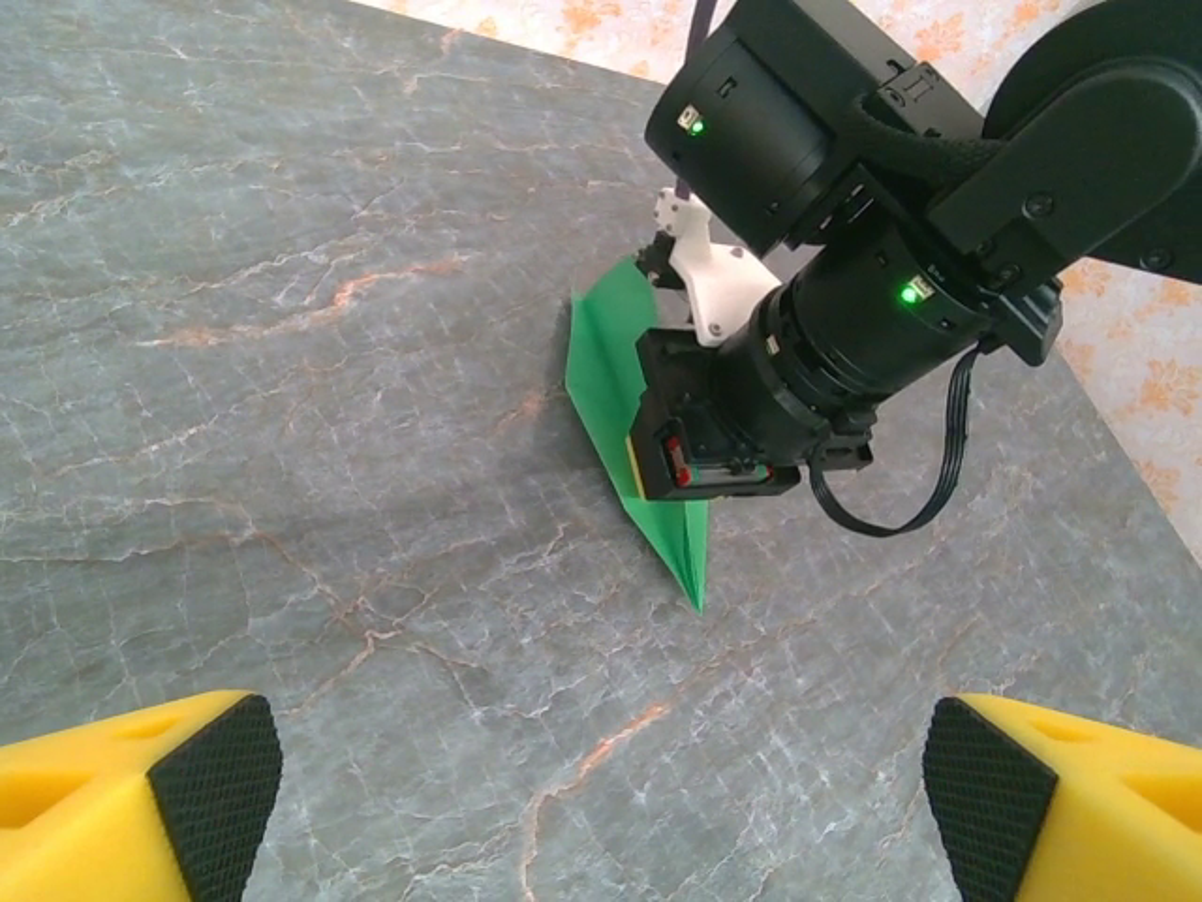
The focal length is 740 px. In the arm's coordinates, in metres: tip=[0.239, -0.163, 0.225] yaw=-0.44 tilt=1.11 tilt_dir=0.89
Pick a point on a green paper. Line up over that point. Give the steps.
Green paper: pixel (615, 311)
Spot straight below the gripper: (337, 872)
Error right in the picture ≈ 0.092 m
Error up in the picture ≈ 0.276 m
Picture right, in the arm's axes = (cos(yaw), sin(yaw)) = (cos(-0.44), sin(-0.44)) = (0.905, -0.426)
Picture up, in the arm's axes = (-sin(yaw), cos(yaw)) = (0.426, 0.905)
Move = error right · picture right + error up · picture up = 0.092 · (0.905, -0.426) + 0.276 · (0.426, 0.905) = (0.201, 0.211) m
Target = tip + move = (0.239, -0.163) + (0.201, 0.211) = (0.440, 0.048) m
Distance to move = √(0.201² + 0.211²) = 0.291 m
Lined up before moving (within 0.02 m)? 0.291 ≥ 0.02, so no
